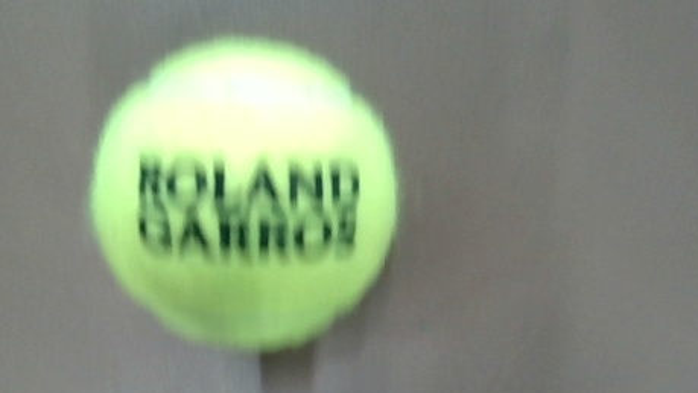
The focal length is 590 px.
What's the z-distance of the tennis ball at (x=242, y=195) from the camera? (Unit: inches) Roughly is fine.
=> 4 inches
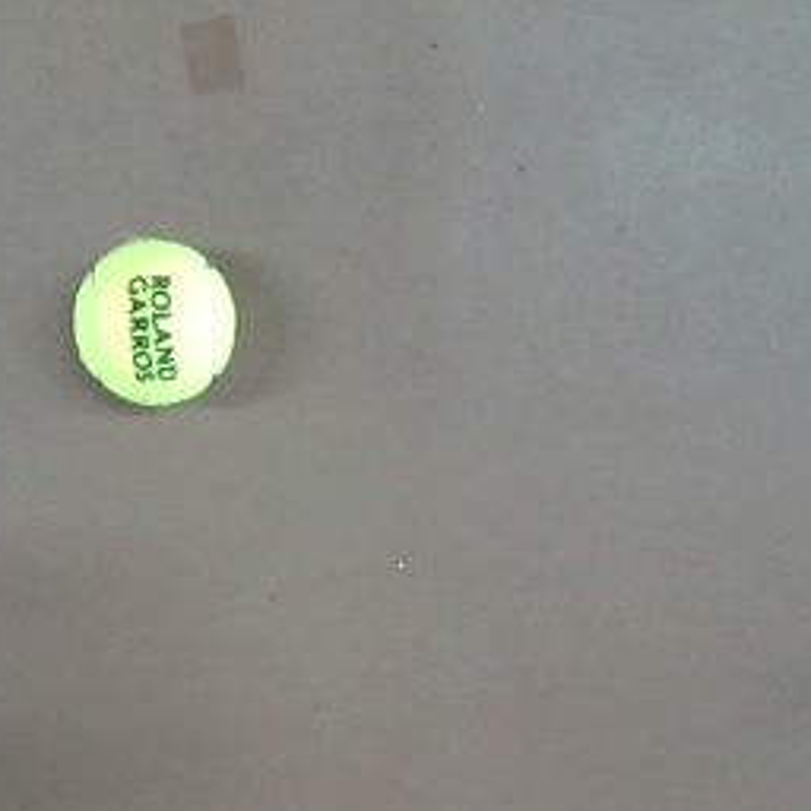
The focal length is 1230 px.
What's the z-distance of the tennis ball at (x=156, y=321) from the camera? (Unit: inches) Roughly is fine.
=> 20 inches
